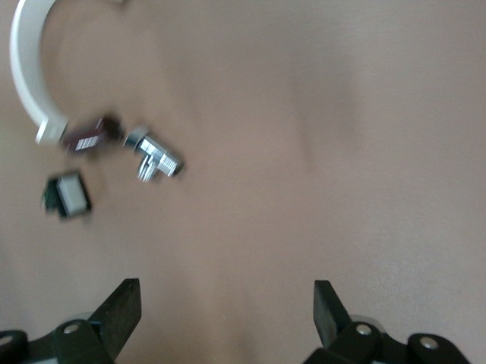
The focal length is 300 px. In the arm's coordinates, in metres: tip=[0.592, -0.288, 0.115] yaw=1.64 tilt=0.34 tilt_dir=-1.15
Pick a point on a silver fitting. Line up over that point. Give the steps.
Silver fitting: pixel (157, 159)
Where the gripper would land: (274, 226)
Offset right in the image: about -0.112 m
Offset up in the image: about 0.063 m
Image right, in the arm's axes = (cos(yaw), sin(yaw)) = (cos(1.64), sin(1.64)) = (-0.069, 0.998)
Image up, in the arm's axes = (-sin(yaw), cos(yaw)) = (-0.998, -0.069)
Move = offset right * image right + offset up * image up = -0.112 * (-0.069, 0.998) + 0.063 * (-0.998, -0.069) = (-0.055, -0.116) m
Goal = tip + move = (0.592, -0.288) + (-0.055, -0.116) = (0.537, -0.404) m
Distance to move = sqrt((-0.055)^2 + (-0.116)^2) = 0.128 m
Lined up before moving (within 0.02 m)? 0.128 >= 0.02, so no
